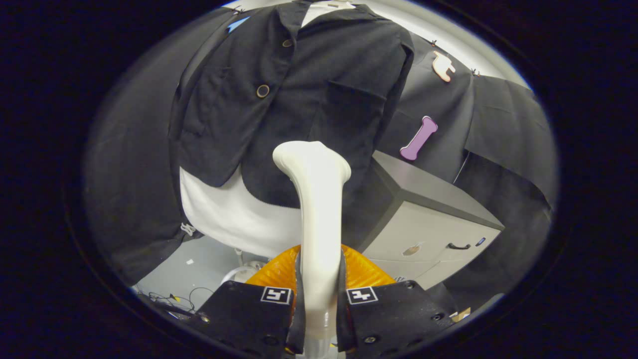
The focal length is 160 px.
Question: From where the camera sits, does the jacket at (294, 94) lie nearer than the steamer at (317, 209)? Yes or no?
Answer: no

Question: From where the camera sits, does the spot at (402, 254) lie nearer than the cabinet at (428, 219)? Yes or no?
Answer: no

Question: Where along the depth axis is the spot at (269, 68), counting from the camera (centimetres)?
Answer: 18.2 cm

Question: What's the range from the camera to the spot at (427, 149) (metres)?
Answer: 0.797 m

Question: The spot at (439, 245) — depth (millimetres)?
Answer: 269 mm

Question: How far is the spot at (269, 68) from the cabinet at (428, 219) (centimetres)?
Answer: 39.0 cm

